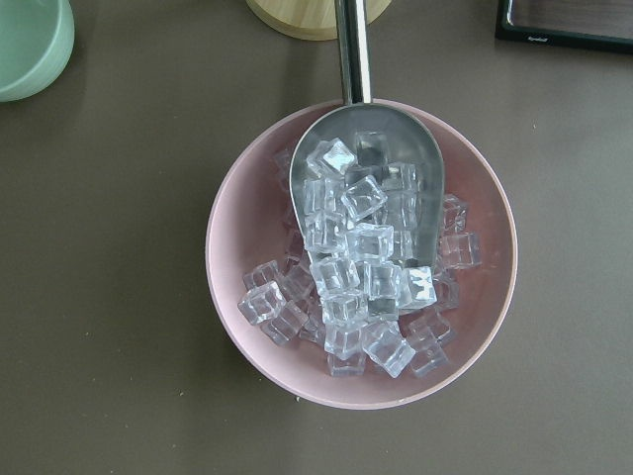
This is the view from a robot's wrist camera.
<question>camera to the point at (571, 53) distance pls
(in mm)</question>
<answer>Along the camera's viewing axis, the point at (571, 53) is 392 mm out.</answer>
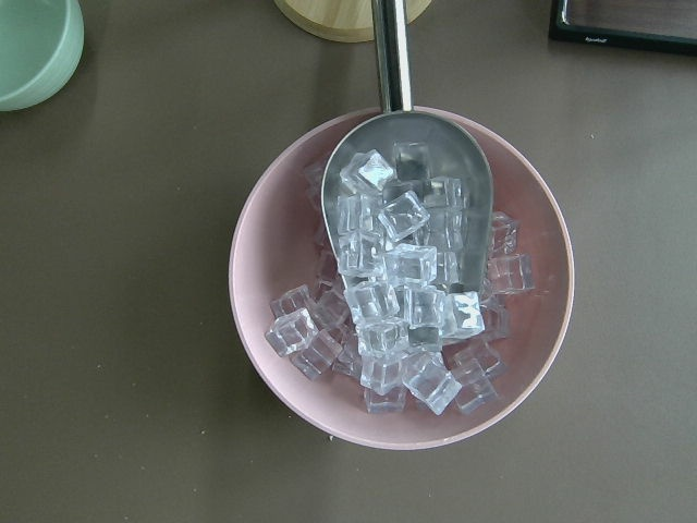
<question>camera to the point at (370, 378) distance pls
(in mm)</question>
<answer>Along the camera's viewing axis, the point at (370, 378) is 306 mm out.</answer>
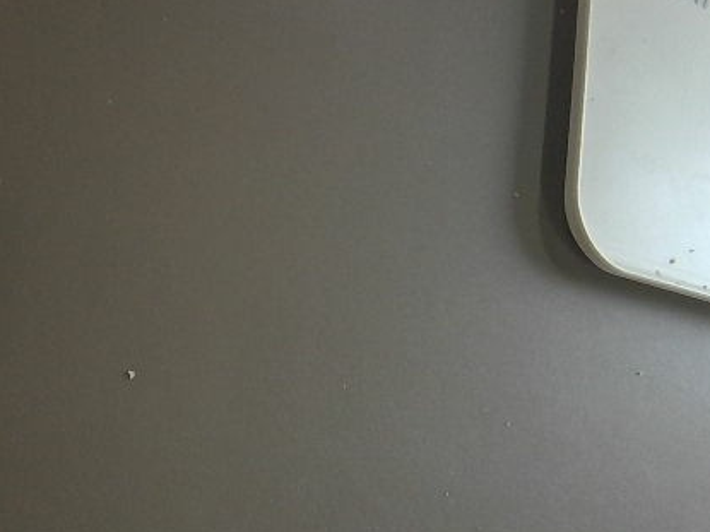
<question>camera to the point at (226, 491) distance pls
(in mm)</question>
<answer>Along the camera's viewing axis, the point at (226, 491) is 280 mm out.</answer>
